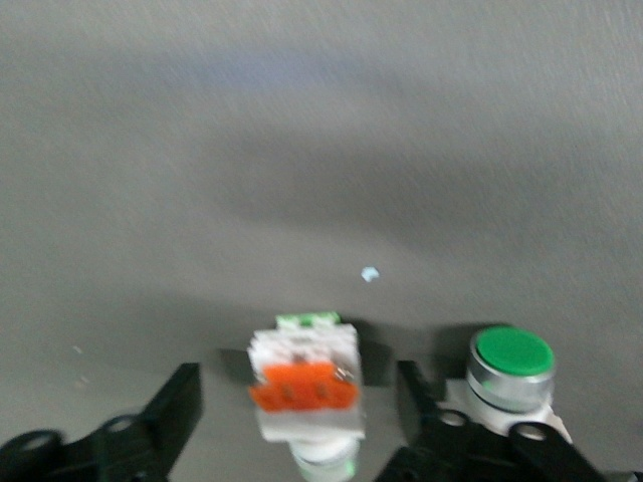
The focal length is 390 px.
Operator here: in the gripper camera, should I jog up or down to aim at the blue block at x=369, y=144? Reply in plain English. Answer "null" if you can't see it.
null
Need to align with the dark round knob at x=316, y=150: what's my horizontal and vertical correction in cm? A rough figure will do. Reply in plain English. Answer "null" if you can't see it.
null
